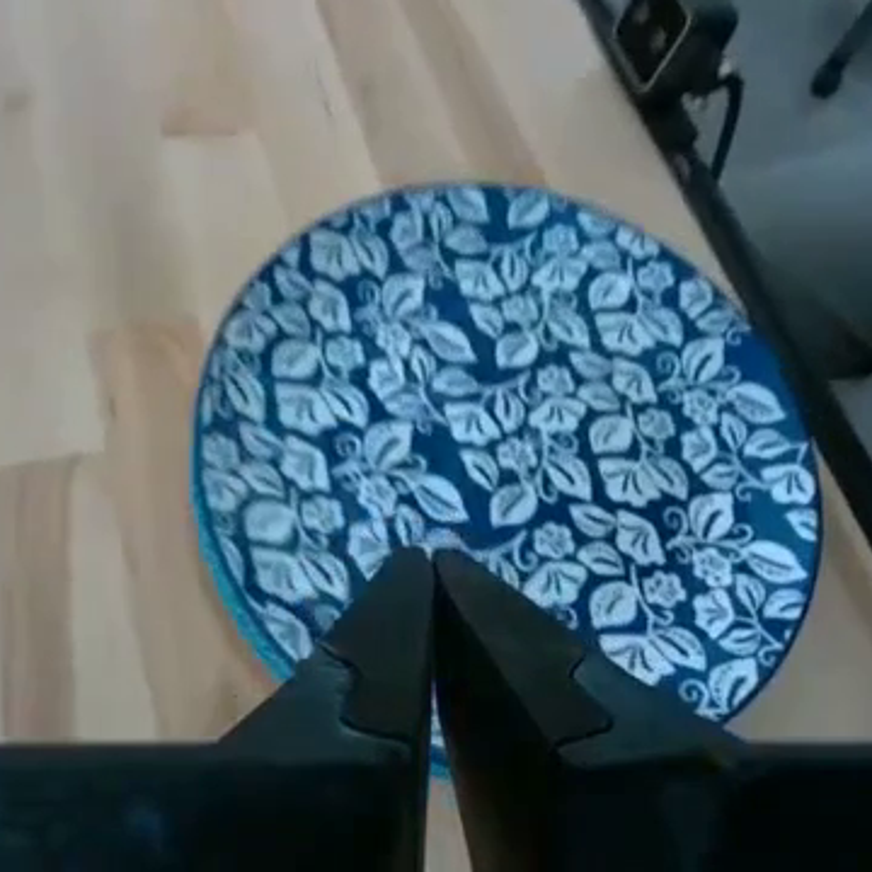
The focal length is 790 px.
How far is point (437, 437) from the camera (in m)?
0.266
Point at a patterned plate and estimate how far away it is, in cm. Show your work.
Pixel: (490, 388)
Opposite edges: (196, 410), (815, 473)
Size in pixels = √((815 - 196)² + (473 - 410)²) = 622 px
Real size ≈ 20.9 cm
Depth = focal length · real size / size in pixels = 790 · 20.9 / 622 = 26.5 cm
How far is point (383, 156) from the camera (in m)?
0.347
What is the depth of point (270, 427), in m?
0.256
